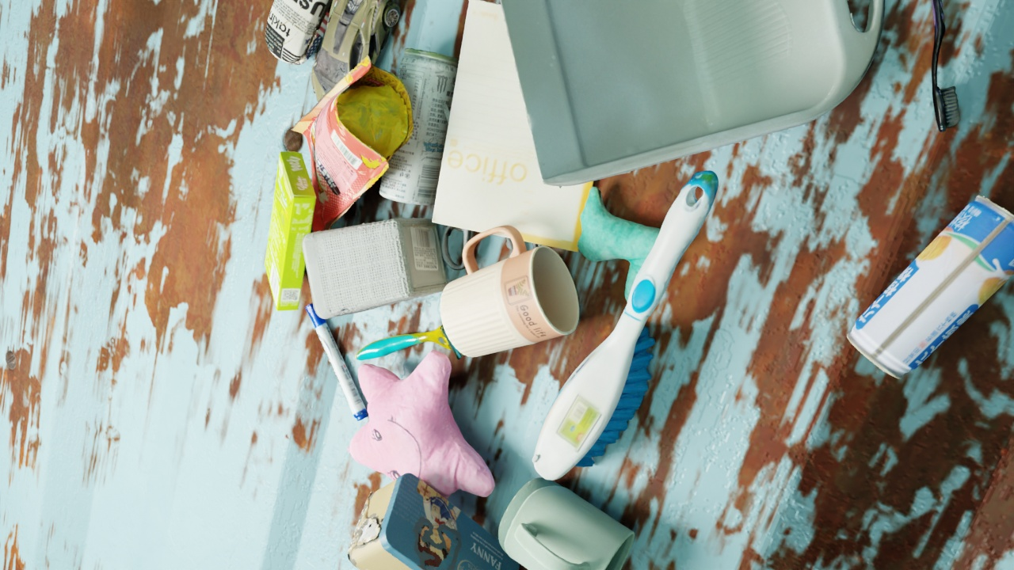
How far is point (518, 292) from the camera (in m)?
0.64
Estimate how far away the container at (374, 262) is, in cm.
74.7
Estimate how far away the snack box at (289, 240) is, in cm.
78.9
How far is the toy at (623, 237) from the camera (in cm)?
65.1
